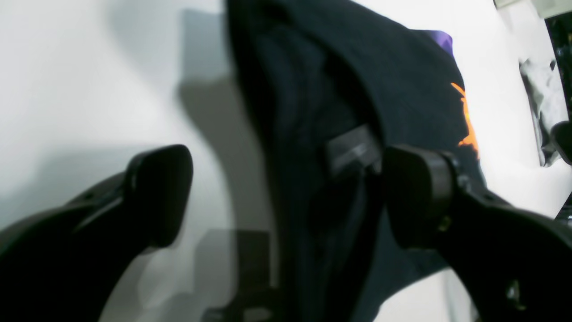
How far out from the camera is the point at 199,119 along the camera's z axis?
0.405 feet

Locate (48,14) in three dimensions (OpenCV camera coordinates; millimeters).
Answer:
(-97, -59, 95)

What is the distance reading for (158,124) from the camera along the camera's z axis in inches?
4.44

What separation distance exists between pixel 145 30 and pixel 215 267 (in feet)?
0.385

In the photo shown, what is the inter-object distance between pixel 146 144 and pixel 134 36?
0.163ft

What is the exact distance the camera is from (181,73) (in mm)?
120

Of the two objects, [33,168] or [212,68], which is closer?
[33,168]

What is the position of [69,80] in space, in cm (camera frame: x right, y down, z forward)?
(-9.0, -3.4, 9.7)

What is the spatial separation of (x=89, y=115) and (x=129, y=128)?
0.015 m

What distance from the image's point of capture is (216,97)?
129 millimetres

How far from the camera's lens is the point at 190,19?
125mm

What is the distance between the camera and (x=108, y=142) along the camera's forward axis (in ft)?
0.337

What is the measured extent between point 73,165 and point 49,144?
1.1cm

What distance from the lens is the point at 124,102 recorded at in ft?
0.349

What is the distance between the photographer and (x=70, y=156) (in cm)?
9.6

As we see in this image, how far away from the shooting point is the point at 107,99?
103 millimetres

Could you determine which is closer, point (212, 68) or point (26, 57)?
point (26, 57)

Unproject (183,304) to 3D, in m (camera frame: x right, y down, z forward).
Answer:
(-0.049, 0.065, 0.111)

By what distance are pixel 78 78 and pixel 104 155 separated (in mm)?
33
